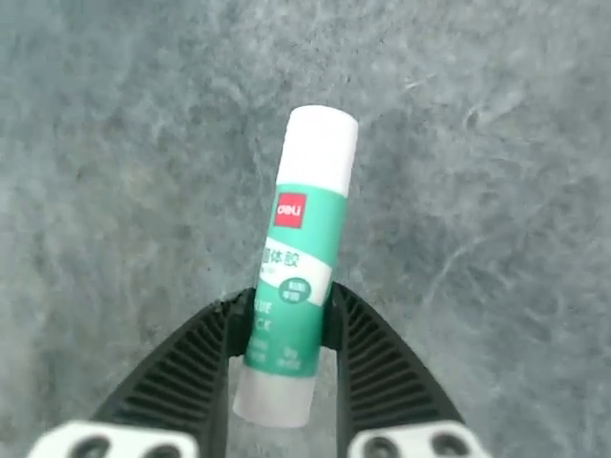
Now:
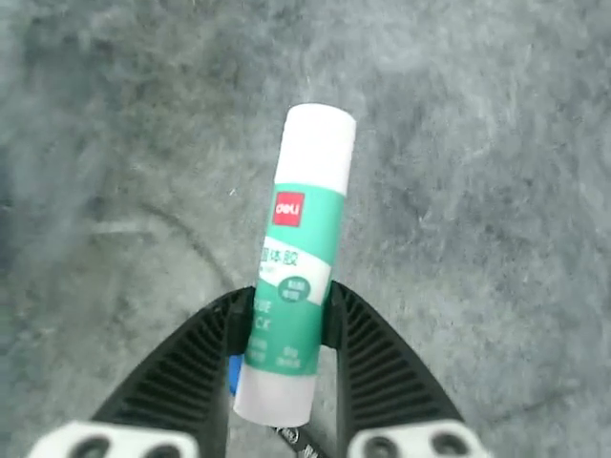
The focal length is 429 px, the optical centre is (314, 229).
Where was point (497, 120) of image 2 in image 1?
[576, 441]
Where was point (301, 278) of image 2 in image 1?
moved
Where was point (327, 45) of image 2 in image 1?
hidden
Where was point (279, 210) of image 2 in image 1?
moved
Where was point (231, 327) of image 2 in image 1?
on the gripper
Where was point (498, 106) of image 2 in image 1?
[577, 428]
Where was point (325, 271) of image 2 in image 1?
moved
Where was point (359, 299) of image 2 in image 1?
on the gripper
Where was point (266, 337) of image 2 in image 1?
moved
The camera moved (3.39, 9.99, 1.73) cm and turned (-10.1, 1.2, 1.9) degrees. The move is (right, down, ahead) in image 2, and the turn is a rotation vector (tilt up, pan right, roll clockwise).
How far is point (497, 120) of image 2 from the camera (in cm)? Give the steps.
Same point in image 1: (576, 441)
Lens distortion: small
Corrected for the turn = (576, 441) rotated by (10.1, -1.2, -1.9) degrees = (553, 344)
Disparity in y = 344 - 120 = 224 px
Pixels from centre = 344 - 229 = 115 px
Depth = (focal length × move down - pixels from centre × move ahead) / disparity = (429 × 9.99 - 115 × 1.73) / 224 = (4285.71 - 198.95) / 224 = 4086.76 / 224 = 18.2 cm
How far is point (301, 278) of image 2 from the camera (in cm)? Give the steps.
Same point in image 1: it moved, so can't triangulate
Depth by eye ≈ 12.2 cm
